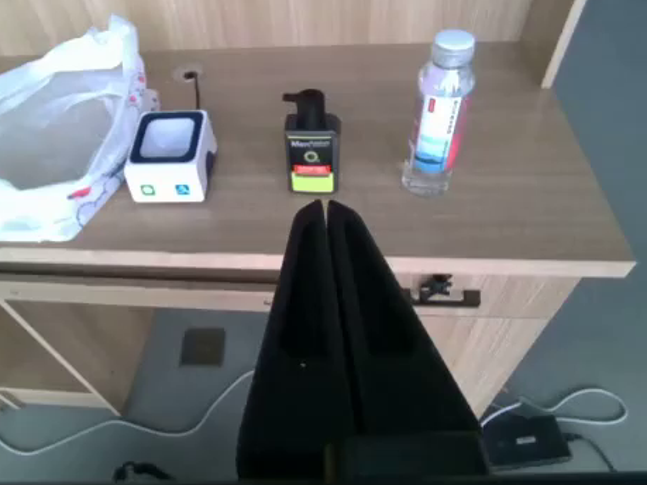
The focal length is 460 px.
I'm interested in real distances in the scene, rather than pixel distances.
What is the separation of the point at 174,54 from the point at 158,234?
36.8cm

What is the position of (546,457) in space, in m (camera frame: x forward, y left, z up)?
(1.081, -0.500, -0.486)

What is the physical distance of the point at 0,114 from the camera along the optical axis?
1.935 feet

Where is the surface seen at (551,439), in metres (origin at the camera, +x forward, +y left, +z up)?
(1.105, -0.524, -0.454)

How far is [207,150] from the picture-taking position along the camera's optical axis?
1.825ft

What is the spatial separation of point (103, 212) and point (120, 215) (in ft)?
0.076

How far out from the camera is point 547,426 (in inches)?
44.16

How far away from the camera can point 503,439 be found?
1101 mm

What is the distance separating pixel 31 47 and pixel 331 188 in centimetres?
58.3

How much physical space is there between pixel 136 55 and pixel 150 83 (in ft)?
0.159

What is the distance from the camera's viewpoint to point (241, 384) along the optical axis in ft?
3.591

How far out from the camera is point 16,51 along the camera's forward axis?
0.721 m

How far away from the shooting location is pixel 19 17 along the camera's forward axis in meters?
0.678

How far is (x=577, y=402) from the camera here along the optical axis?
118.1 centimetres
